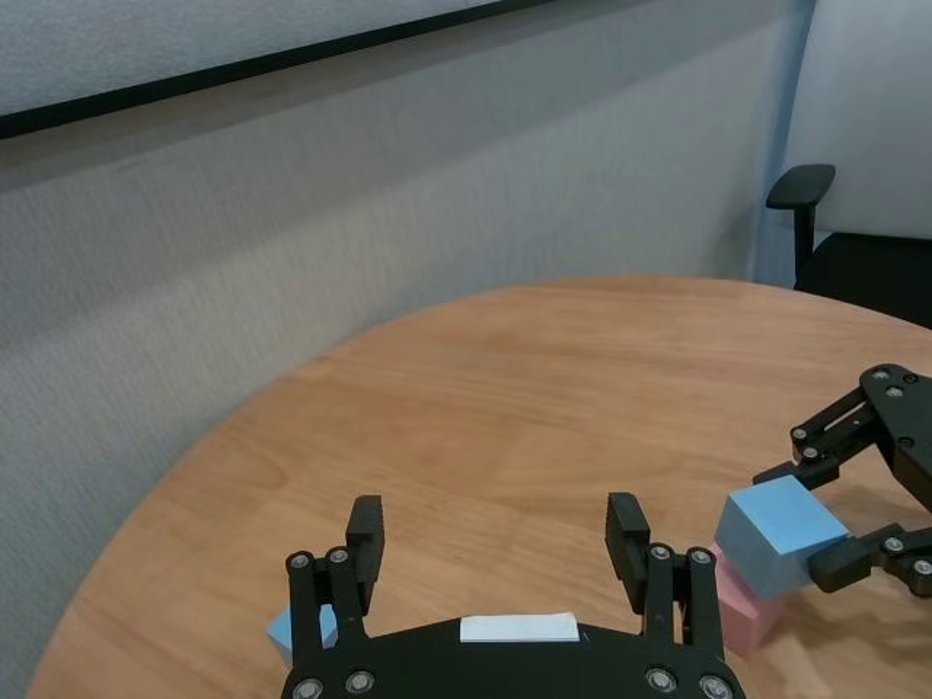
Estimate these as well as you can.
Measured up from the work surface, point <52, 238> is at 0.177 meters.
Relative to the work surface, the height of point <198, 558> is 0.000 meters.
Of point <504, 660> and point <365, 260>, point <365, 260> is lower.
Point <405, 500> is 0.000 meters above the work surface.
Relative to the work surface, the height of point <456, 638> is 0.157 meters.
